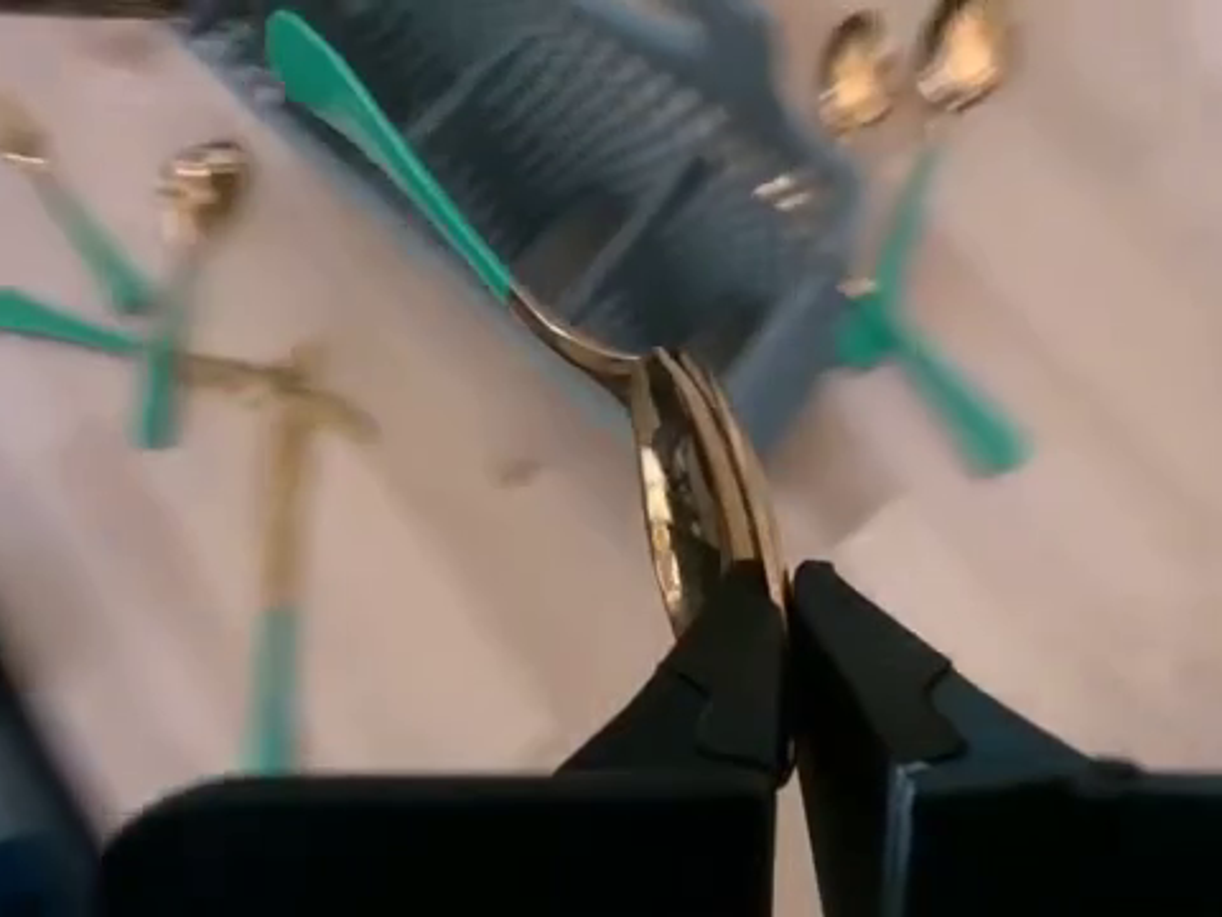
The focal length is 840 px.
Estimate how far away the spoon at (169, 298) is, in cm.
45.3
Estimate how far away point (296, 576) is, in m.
0.391
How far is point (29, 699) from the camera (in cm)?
39.3
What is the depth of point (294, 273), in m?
0.424
